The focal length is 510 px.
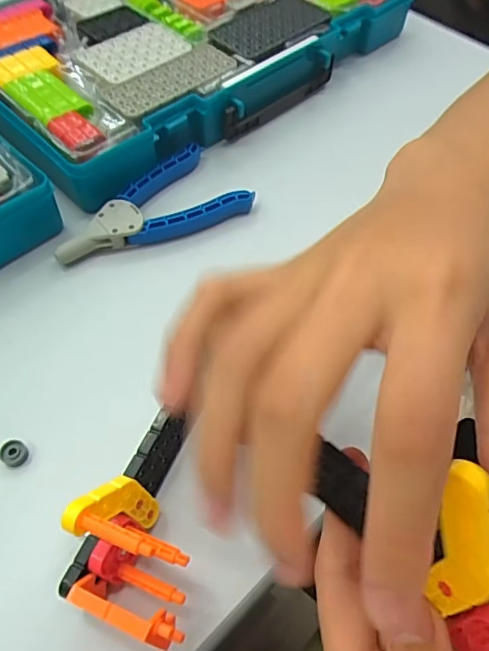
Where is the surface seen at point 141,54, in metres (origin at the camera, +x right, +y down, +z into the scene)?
(-0.076, -0.202, 0.379)

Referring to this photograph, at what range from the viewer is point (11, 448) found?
0.255 metres

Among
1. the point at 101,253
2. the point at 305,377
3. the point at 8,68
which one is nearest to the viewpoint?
the point at 305,377

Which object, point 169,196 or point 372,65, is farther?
point 372,65

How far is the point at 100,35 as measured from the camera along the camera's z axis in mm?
396

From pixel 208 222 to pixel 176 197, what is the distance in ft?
0.127

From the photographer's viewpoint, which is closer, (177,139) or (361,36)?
(177,139)

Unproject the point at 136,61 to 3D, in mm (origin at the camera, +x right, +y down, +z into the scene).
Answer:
(-79, -192, 373)

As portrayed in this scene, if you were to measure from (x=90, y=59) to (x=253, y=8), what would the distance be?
0.149 m

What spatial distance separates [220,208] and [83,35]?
0.624 ft

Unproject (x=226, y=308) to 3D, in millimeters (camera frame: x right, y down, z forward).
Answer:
(-6, -5, 157)

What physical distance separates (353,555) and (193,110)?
0.981 feet

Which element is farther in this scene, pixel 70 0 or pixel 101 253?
pixel 70 0

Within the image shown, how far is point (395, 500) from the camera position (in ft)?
0.386

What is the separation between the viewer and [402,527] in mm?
117

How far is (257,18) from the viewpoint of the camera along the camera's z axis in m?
0.421

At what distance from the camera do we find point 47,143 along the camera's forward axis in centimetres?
32.7

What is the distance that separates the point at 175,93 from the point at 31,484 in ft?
0.882

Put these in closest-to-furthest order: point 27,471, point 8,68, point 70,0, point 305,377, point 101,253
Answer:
point 305,377 → point 27,471 → point 101,253 → point 8,68 → point 70,0

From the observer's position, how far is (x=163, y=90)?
35.7 cm

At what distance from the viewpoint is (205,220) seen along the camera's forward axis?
336 mm

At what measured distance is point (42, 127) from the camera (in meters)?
0.333

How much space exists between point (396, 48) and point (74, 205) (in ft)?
1.096
